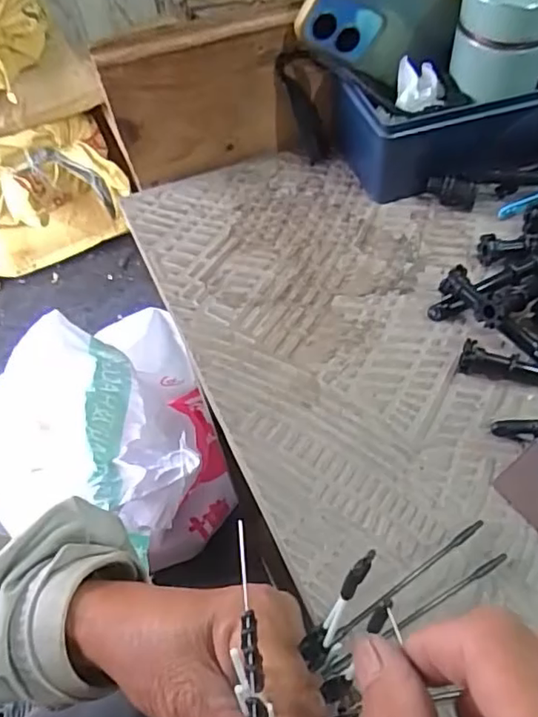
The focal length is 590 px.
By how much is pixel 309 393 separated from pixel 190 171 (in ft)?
0.772

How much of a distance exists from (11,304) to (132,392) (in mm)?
1128

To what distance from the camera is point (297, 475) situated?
0.319m

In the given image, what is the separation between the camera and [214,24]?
43.2 cm

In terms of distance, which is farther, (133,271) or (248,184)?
(133,271)

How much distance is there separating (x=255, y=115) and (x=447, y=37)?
0.150 meters

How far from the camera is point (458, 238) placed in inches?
17.06

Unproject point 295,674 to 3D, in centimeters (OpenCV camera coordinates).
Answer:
(0.9, 10.9, 18.9)

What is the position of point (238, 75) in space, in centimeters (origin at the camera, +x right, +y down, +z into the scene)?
(-1.8, -19.6, 45.2)

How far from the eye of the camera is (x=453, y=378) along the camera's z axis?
13.89 inches

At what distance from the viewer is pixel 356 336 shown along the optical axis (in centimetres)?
37.9

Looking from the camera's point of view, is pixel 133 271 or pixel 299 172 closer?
pixel 299 172

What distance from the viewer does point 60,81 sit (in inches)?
59.58

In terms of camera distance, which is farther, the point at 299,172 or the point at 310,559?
the point at 299,172

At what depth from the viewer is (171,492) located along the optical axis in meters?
0.619

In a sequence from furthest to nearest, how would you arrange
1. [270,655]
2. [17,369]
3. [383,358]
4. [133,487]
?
[17,369] > [133,487] > [383,358] > [270,655]

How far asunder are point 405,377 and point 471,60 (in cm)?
24.3

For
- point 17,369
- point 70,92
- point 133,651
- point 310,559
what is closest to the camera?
point 133,651

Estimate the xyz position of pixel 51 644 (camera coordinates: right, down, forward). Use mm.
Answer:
(-89, 120, 241)

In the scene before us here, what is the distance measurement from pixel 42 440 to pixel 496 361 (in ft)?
2.165

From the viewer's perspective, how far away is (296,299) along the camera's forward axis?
404 millimetres

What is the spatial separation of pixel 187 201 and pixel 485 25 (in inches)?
9.48

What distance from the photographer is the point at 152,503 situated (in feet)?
2.022
